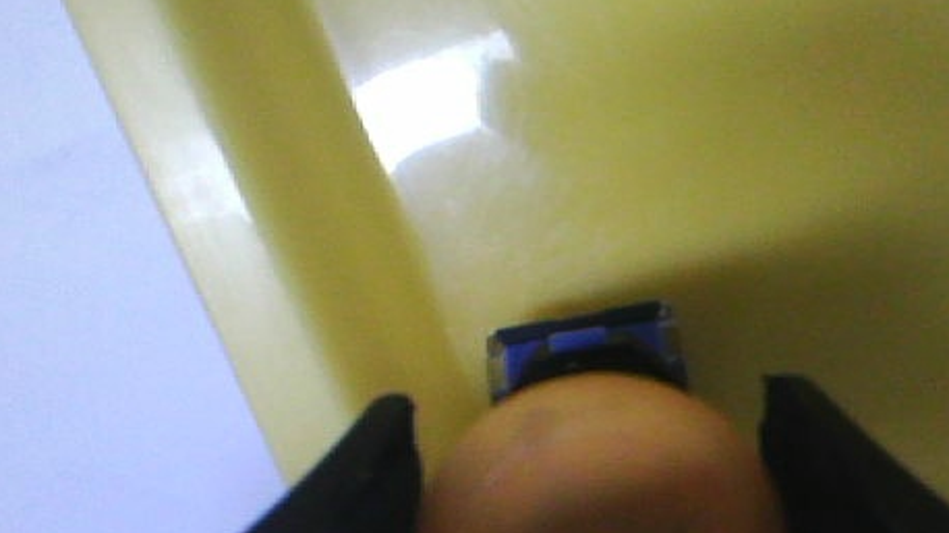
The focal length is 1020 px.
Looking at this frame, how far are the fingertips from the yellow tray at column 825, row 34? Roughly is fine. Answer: I estimate 3 inches.
